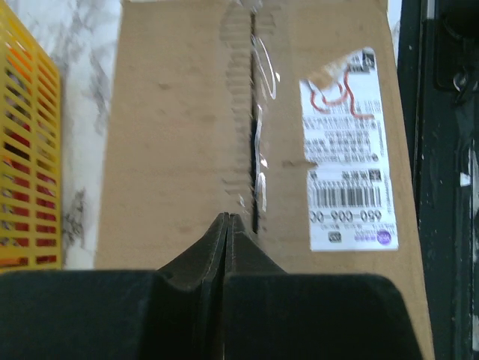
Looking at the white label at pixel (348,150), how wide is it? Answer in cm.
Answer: It's about 5.0 centimeters across.
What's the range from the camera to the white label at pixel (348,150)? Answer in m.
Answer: Roughly 0.176 meters.
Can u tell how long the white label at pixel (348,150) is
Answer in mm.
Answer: It's 117 millimeters long.
